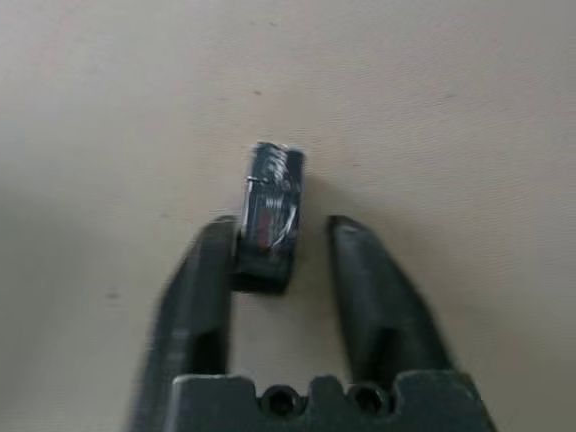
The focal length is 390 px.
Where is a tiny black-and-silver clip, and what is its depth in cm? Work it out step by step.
Position in the image: (272, 189)
Endpoints: (258, 292), (282, 146)
Apparent span = √((282 − 258)² + (292 − 146)²) = 148 px
Physical span ≈ 4.1 cm
Depth = focal length × physical span / apparent span = 390 × 4.1 / 148 = 10.8 cm
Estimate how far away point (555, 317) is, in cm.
11.0
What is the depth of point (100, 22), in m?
0.149
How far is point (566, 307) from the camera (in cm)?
11.1
